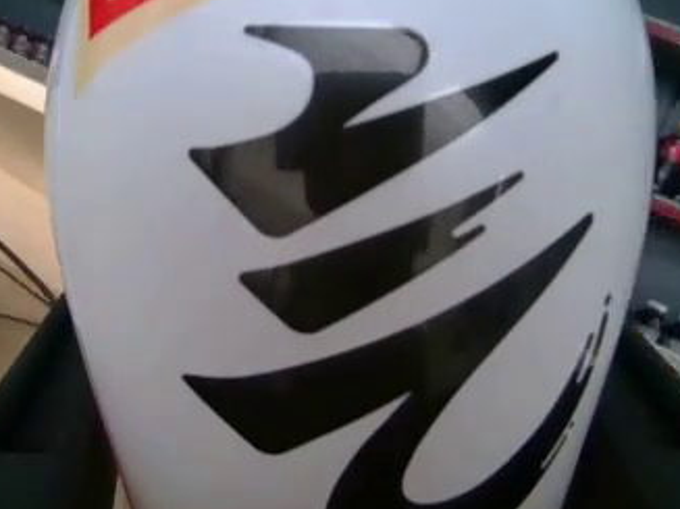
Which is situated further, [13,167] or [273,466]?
[13,167]

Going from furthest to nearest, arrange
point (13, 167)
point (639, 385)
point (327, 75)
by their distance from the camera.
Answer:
point (13, 167) > point (639, 385) > point (327, 75)

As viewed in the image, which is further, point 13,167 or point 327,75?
point 13,167

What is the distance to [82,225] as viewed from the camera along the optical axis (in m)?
0.067

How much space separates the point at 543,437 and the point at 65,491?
2.05 inches

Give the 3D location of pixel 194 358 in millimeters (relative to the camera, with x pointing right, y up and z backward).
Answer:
(-14, -10, -67)

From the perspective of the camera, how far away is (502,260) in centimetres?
6.5

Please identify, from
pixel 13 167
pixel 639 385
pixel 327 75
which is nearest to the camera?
pixel 327 75

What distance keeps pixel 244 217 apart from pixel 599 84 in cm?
3.6

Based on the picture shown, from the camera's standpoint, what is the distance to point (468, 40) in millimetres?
59

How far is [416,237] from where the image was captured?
0.062 m

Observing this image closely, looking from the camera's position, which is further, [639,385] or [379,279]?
[639,385]

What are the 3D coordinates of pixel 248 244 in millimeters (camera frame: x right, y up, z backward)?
(-8, 1, -61)

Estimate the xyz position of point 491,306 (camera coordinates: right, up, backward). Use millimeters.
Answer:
(14, -5, -66)

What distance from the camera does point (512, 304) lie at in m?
0.067

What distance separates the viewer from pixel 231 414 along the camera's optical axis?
0.224 ft

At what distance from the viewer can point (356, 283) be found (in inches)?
2.47

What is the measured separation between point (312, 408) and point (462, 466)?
0.058 feet

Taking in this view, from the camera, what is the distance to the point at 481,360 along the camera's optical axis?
0.068 meters

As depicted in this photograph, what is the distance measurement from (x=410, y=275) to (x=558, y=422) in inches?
1.05

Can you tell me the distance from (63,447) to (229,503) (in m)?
0.021

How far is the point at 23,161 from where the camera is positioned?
1.914 feet
